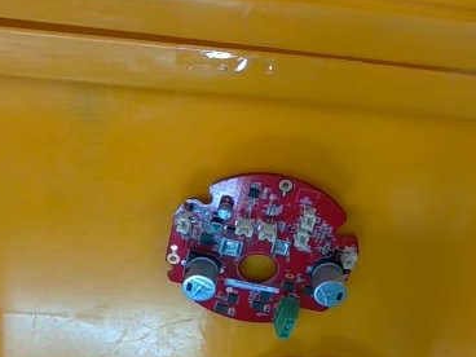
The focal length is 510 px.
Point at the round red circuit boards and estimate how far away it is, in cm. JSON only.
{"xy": [256, 246], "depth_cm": 24.7}
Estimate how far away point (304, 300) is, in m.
0.266
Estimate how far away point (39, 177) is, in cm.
24.0
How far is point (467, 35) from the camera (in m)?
0.164
